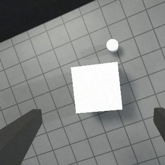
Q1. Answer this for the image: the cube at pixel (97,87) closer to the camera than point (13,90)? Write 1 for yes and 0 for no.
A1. 1

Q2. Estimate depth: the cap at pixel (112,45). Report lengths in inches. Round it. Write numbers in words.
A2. Nine inches.

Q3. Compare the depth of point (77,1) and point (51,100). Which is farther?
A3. Point (77,1).

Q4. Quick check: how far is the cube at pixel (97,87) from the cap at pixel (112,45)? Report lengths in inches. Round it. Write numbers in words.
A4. Three inches.

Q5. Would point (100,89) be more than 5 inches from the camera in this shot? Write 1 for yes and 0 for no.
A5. 1

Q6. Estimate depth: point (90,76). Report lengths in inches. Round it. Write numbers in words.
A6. Eight inches.

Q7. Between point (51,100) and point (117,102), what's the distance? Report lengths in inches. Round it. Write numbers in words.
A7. Five inches.

